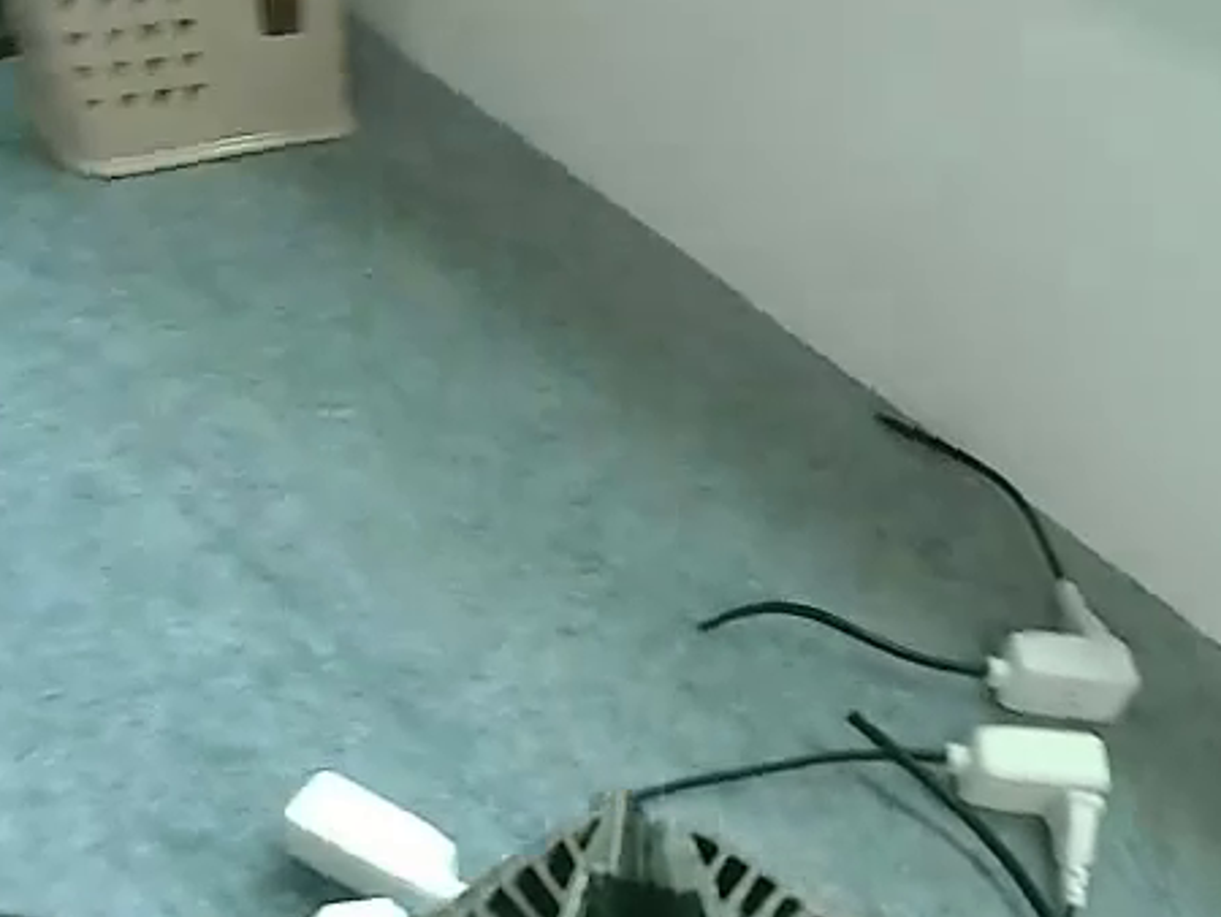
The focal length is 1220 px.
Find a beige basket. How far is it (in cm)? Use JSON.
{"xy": [177, 55], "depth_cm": 55.0}
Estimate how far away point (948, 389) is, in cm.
57.0
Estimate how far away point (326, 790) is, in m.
0.363
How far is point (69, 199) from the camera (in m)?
0.546
